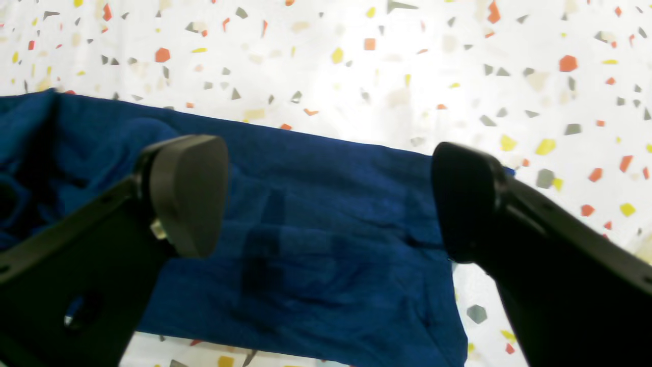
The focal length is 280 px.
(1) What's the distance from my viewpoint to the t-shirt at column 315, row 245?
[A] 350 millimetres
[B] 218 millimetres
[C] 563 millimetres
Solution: B
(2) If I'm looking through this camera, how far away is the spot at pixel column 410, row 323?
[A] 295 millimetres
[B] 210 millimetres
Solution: B
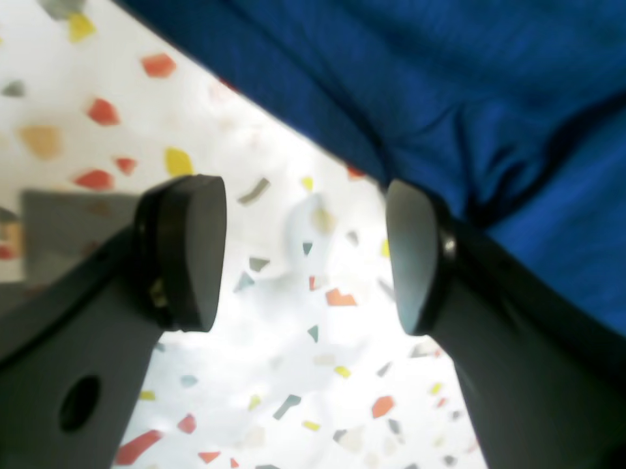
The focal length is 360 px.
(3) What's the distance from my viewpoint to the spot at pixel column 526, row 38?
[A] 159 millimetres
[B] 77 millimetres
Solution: A
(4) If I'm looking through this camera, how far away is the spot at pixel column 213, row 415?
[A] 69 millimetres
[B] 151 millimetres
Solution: B
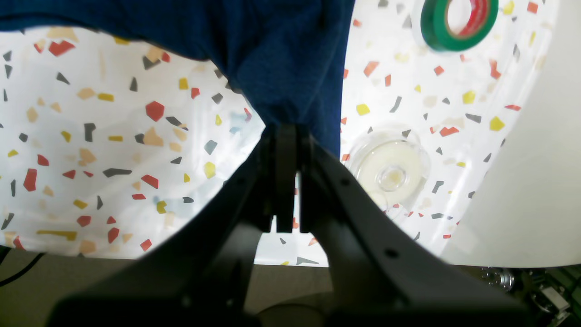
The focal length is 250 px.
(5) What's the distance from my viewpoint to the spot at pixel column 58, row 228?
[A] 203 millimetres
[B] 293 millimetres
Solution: A
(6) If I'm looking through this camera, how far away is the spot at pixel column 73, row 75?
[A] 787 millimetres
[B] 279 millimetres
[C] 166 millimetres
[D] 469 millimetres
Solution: C
